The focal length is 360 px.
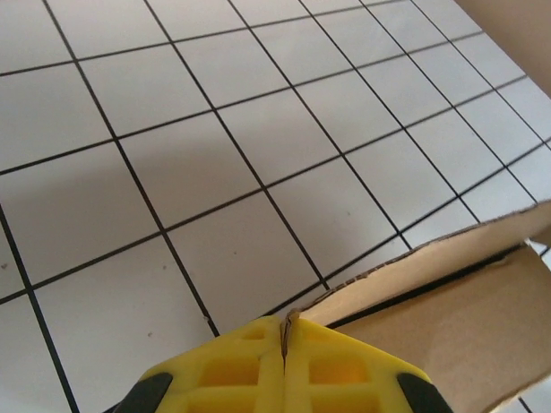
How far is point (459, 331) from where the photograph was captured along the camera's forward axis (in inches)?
5.88

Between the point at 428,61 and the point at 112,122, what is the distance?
16.69 inches

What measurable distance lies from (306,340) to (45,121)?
0.327 meters

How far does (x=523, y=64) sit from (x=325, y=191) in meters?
0.476

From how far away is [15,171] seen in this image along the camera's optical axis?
281mm

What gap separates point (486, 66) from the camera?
52.9 cm

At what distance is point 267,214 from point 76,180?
163 mm

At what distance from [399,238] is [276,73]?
22.9cm

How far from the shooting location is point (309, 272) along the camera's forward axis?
308 millimetres

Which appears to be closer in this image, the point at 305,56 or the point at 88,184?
the point at 88,184

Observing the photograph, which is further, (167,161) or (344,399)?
(167,161)

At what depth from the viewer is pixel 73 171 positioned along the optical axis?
0.963 feet

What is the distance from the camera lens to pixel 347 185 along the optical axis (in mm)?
361

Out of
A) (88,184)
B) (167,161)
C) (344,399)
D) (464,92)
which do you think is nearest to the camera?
(344,399)

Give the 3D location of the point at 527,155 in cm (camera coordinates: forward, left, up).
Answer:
(45.9, -32.9, 6.7)

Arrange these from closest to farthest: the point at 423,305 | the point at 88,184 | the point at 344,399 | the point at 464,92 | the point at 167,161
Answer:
the point at 344,399 < the point at 423,305 < the point at 88,184 < the point at 167,161 < the point at 464,92

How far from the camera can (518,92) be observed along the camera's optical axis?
52.0 cm

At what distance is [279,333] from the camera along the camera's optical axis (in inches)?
3.17

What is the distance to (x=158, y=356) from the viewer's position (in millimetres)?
249

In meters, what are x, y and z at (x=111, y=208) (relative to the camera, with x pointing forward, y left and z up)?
(0.289, 0.134, -0.002)

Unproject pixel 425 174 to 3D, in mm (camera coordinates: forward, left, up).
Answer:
(396, -168, 36)

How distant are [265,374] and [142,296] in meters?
0.227

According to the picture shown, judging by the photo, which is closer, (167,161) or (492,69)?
(167,161)
